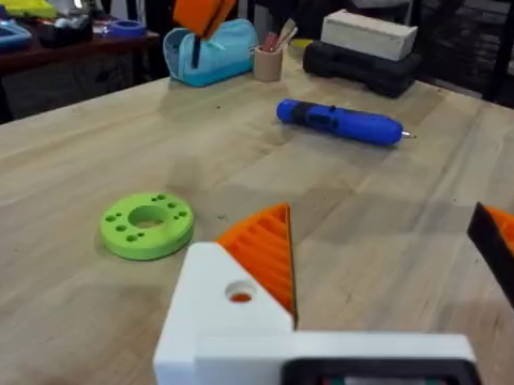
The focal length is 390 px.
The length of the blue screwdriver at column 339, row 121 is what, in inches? 8.2 inches
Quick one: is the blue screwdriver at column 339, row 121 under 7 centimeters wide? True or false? true
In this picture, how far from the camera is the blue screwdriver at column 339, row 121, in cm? 61.3 centimeters
